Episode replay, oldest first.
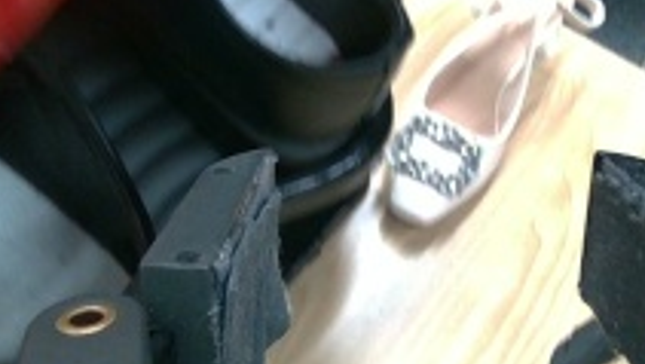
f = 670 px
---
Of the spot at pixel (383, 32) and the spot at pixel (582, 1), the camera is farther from the spot at pixel (582, 1).
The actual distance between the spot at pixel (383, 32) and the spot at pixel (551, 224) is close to twenty-one centimetres.
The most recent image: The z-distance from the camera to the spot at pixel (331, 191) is thirty-three centimetres.
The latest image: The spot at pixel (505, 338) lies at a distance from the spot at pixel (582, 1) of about twenty-five centimetres.
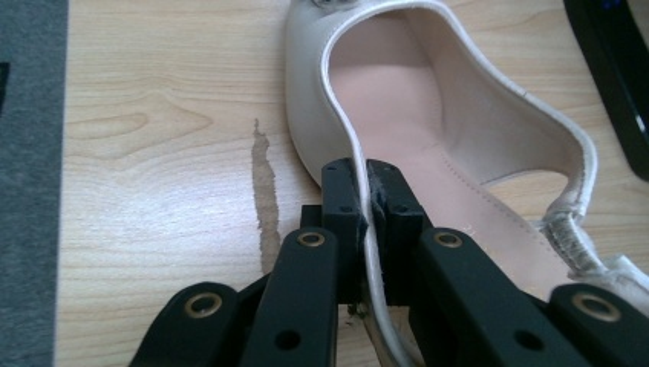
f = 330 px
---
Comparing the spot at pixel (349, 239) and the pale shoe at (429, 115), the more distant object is the pale shoe at (429, 115).
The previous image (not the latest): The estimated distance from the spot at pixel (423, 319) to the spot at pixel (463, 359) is three centimetres.
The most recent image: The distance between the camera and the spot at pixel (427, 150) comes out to sixteen centimetres.
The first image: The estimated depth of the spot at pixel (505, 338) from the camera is forty centimetres.
